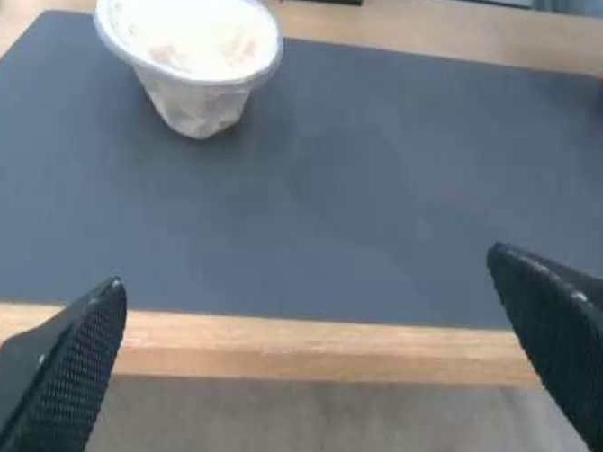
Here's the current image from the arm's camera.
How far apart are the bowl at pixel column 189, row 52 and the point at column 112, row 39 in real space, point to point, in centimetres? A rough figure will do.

10

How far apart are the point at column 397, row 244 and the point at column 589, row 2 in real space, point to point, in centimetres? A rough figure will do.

104

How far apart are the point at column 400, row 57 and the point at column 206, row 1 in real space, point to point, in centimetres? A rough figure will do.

27

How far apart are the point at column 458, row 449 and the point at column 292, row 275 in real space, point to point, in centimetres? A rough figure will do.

105

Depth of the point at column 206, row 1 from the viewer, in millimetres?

436

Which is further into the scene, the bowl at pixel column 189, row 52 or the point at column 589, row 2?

point at column 589, row 2

